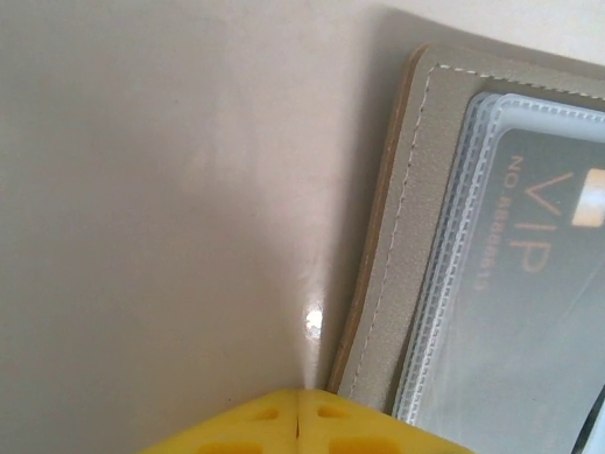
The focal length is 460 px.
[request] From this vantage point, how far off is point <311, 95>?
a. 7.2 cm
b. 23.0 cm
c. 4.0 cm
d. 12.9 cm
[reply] a.
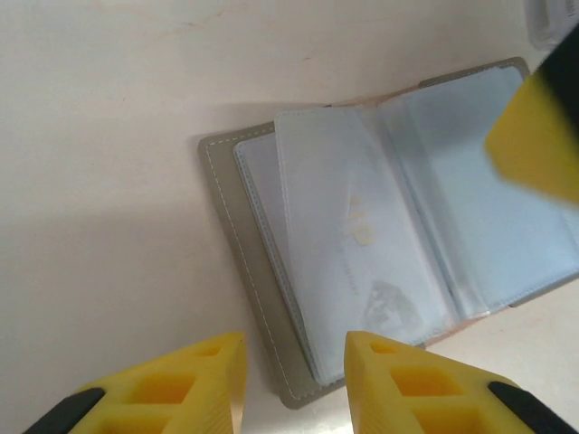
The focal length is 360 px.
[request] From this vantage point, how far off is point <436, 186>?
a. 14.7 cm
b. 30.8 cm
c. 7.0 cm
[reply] a.
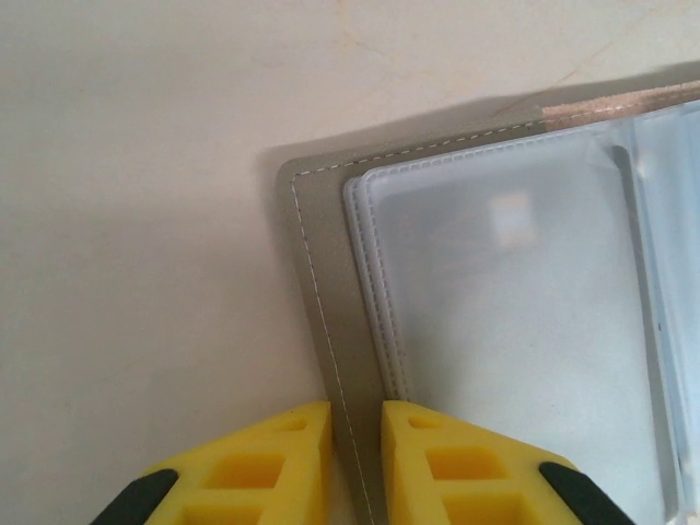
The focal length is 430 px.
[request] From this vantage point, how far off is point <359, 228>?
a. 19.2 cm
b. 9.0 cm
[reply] b.
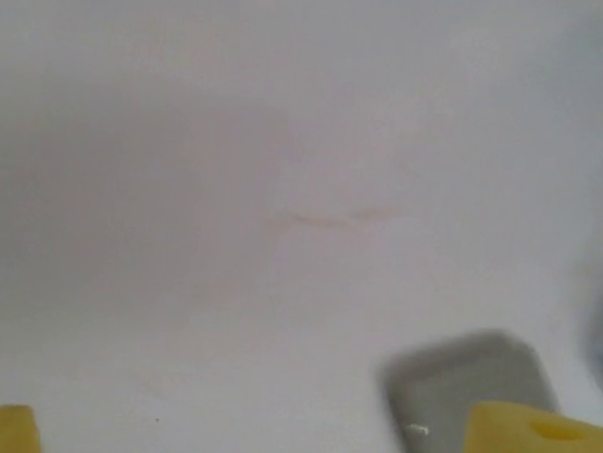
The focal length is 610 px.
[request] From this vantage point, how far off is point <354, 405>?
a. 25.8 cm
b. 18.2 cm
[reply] a.
